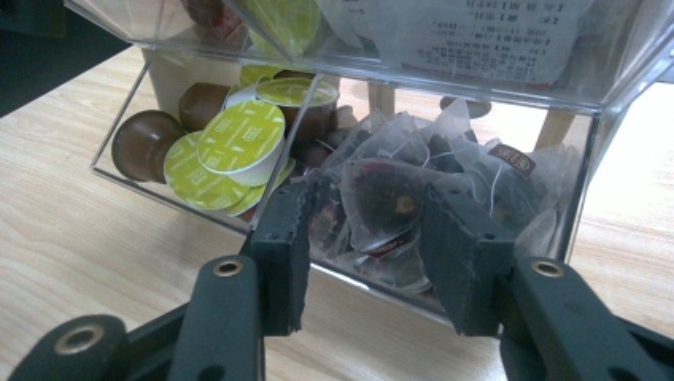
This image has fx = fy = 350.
**So how far away from us is the point at (43,316) in this picture in cm?**
around 23.8 cm

**Of the point at (655,188) and the point at (501,57), which is a longer way from the camera?**
the point at (655,188)

**please estimate depth for the point at (312,362)
I need it in cm.**
around 19.7 cm

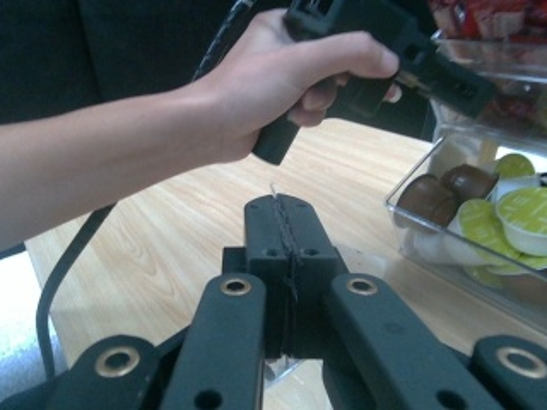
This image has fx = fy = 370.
**So how far away from us is the point at (48,76) in this picture in cm?**
around 101.4 cm

**Of the point at (252,313) and the point at (105,43), which is a longer way from the camera?**
the point at (105,43)

**please estimate depth for the point at (173,229)
I need it in cm.**
around 43.7 cm

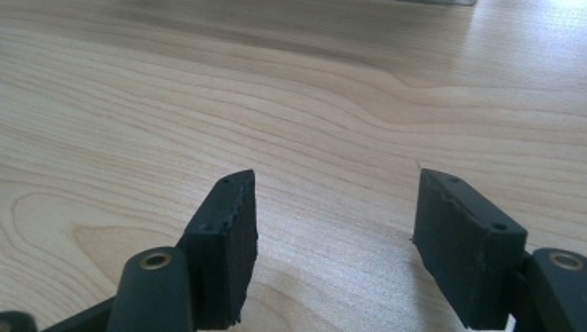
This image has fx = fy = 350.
**So how far away from us is the point at (72,87) in this picture in cm?**
around 21.8 cm

**Of the point at (380,318) and the point at (539,109), which is a longer way from the camera?**
the point at (539,109)

**please estimate depth for the point at (212,268)
I need it in cm.**
around 7.0 cm

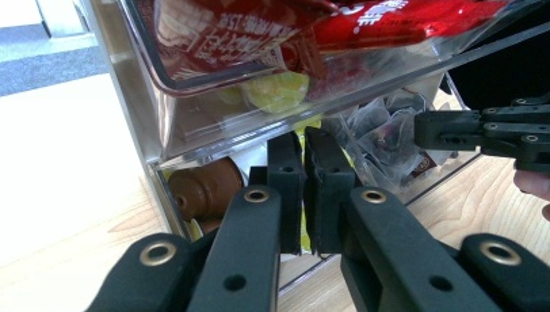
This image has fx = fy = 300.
**So how far away from us is the point at (149,217) in this picture in cm?**
around 25.7 cm

**Of the point at (25,215) and the point at (354,156), which is a longer way from the camera?**
the point at (25,215)

**please estimate depth for the point at (160,83)
I need it in cm.**
around 6.6 cm

